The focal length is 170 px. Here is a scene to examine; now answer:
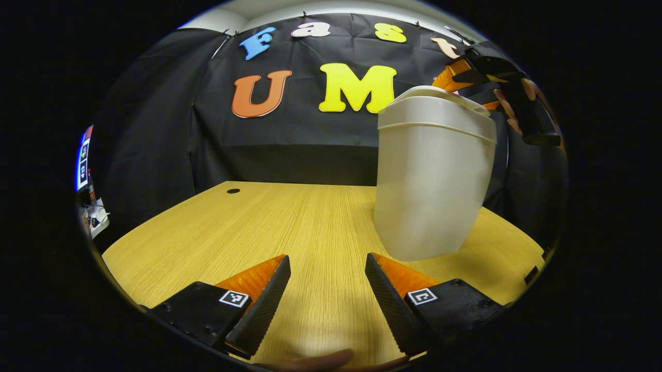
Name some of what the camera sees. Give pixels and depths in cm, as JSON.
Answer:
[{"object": "pale wood-grain bench", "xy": [289, 227], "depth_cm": 33.9}]

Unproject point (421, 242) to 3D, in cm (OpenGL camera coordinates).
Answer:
(14.5, -9.0, -22.1)

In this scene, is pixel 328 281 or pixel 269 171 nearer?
pixel 328 281

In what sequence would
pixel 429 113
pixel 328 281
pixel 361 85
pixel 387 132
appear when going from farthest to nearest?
pixel 361 85, pixel 387 132, pixel 328 281, pixel 429 113

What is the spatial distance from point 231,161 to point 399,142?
2.397 ft

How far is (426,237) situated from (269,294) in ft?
0.765

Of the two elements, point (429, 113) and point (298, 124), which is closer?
point (429, 113)

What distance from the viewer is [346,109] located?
22.86 inches

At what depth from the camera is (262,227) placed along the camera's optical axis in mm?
328

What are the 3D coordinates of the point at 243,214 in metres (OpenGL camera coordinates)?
(-0.220, -0.066, -0.380)

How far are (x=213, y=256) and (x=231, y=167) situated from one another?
0.606 metres

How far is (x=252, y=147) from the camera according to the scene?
2.127 feet

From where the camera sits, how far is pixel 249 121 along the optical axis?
613 mm

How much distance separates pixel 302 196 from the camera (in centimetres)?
53.9

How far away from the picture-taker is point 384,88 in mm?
533

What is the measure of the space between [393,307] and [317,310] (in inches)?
4.77

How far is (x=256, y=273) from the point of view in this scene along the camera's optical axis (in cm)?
10.2

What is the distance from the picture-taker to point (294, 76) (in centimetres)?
55.0
